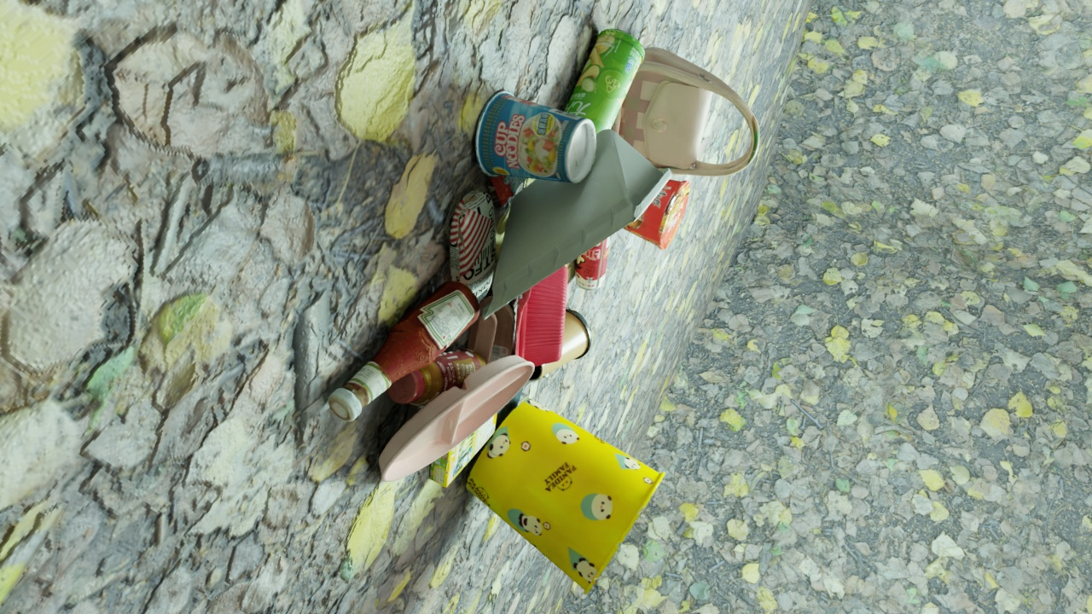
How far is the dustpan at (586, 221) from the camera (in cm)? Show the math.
Opposite edges: (482, 312), (669, 173)
Real span ~ 28.1 cm
Span in the image = sqrt((669 - 482)**2 + (312 - 173)**2) = 233 px
Focal length ~ 780 px
Depth = focal length * real span / span in the image = 780 * 28.1 / 233 = 94.1 cm
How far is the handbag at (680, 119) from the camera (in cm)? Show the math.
Opposite edges: (627, 94), (758, 149)
Real span ~ 22.3 cm
Span in the image = sqrt((758 - 627)**2 + (149 - 94)**2) = 142 px
Depth = focal length * real span / span in the image = 780 * 22.3 / 142 = 122.5 cm
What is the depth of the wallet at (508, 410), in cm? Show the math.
Opposite edges: (524, 390), (494, 424)
Real span ~ 7.6 cm
Span in the image = sqrt((524 - 494)**2 + (424 - 390)**2) = 45 px
Depth = focal length * real span / span in the image = 780 * 7.6 / 45 = 131.7 cm
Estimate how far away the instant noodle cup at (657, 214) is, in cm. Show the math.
Opposite edges: (685, 180), (650, 242)
Real span ~ 13.6 cm
Span in the image = sqrt((685 - 650)**2 + (242 - 180)**2) = 71 px
Depth = focal length * real span / span in the image = 780 * 13.6 / 71 = 149.4 cm
